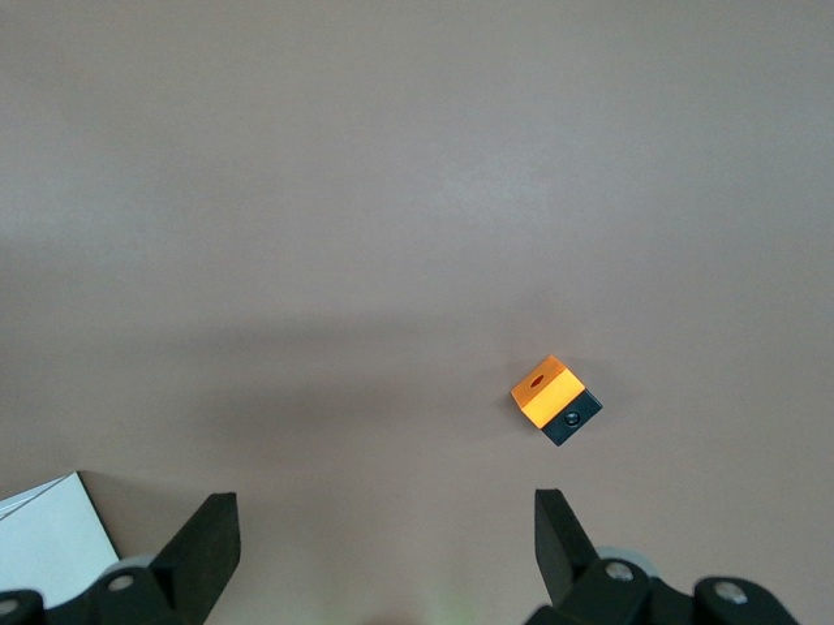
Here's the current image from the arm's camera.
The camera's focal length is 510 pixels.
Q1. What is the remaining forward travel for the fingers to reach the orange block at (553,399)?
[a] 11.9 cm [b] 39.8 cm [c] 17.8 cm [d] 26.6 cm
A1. b

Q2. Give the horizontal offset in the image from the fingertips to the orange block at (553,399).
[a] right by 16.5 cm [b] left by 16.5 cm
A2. a

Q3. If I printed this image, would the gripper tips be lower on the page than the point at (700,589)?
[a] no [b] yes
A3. a

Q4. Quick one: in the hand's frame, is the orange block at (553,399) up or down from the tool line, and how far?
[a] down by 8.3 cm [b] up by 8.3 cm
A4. a

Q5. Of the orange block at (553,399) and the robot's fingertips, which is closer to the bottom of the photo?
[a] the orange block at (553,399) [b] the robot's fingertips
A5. b

